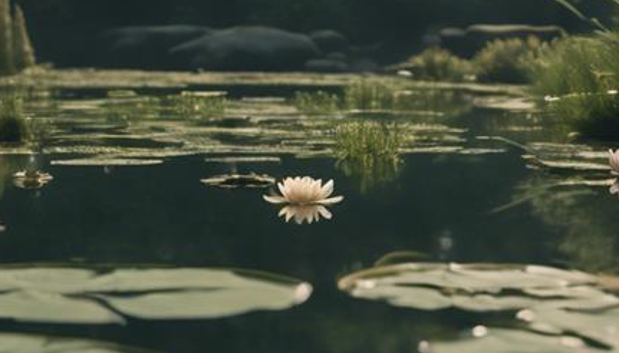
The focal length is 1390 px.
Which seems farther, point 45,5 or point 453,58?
point 45,5

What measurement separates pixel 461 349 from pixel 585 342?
268 mm

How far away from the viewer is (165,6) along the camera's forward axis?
34.1m

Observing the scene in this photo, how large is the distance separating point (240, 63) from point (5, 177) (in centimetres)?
1936

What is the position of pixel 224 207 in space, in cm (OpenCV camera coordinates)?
(-33, 12, 535)

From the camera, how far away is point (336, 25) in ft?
109

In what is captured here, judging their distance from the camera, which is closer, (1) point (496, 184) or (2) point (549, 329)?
(2) point (549, 329)

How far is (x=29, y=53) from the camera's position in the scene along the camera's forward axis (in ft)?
69.6

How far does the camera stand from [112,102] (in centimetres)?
1255

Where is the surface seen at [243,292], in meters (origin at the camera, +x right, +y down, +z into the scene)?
(-0.16, 0.28, 3.40)

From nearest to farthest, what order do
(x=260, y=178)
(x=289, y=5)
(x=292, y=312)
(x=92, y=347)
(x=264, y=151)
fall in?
(x=92, y=347) < (x=292, y=312) < (x=260, y=178) < (x=264, y=151) < (x=289, y=5)

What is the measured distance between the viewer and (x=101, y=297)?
3284mm

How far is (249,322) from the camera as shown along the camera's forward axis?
10.4 ft

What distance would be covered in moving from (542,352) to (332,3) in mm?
30475

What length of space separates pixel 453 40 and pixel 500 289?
70.3 ft

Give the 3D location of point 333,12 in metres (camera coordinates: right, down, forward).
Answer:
(0.57, -3.90, 32.94)

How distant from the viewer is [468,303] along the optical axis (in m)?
3.32

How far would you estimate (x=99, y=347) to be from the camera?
270 cm

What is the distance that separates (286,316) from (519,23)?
89.2ft

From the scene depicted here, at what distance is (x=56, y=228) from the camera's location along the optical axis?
4.63m

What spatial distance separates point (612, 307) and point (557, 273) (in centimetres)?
43

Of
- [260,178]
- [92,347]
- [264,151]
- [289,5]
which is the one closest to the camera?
[92,347]

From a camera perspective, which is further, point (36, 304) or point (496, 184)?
point (496, 184)
